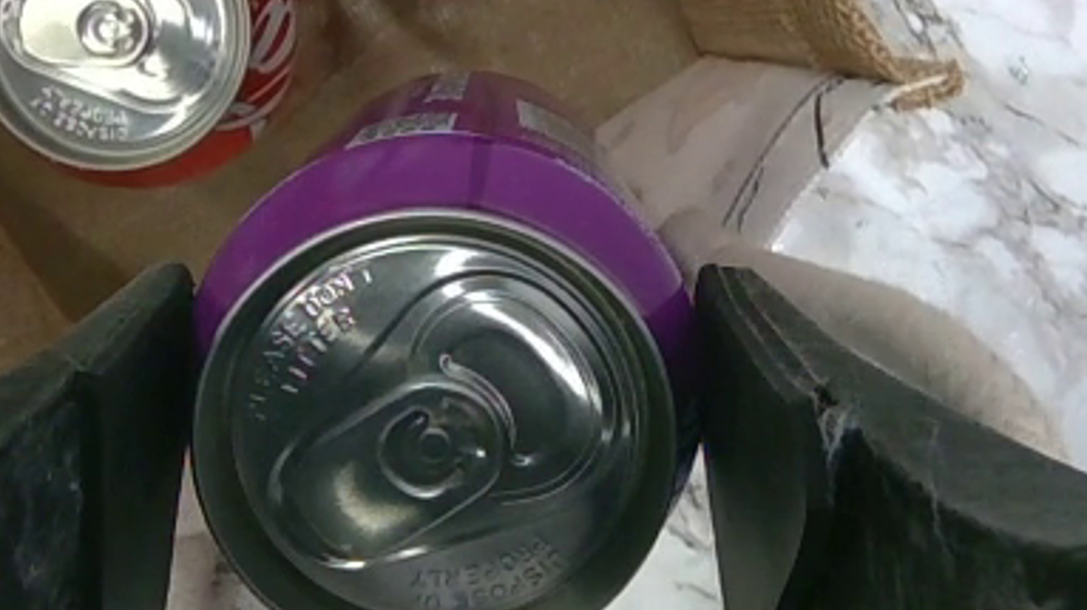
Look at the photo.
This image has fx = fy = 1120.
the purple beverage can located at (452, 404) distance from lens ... 12.3 centimeters.
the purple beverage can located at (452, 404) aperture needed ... 6.1 centimeters.
